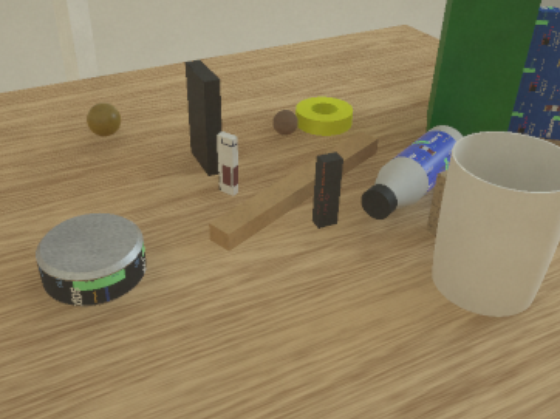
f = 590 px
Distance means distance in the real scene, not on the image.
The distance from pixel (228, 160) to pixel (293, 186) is 6.8 cm.
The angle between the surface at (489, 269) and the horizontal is 88°.
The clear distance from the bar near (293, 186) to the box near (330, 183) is 2.6 cm.
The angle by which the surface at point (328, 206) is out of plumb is 0°.
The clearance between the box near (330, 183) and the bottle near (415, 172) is 2.3 cm.
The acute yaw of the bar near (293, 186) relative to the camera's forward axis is 39°.
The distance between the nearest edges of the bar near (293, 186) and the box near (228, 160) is 3.3 cm.
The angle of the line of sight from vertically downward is 55°.
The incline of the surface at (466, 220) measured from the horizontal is 89°.
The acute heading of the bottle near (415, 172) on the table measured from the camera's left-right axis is 52°.
